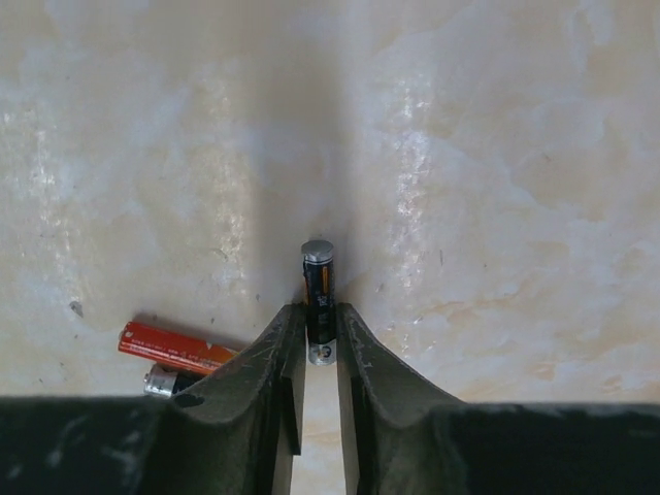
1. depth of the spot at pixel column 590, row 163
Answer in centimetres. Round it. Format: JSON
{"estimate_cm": 13}
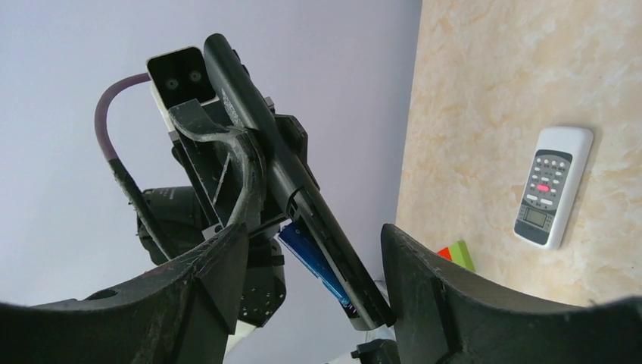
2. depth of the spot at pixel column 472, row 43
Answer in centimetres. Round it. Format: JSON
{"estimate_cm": 53}
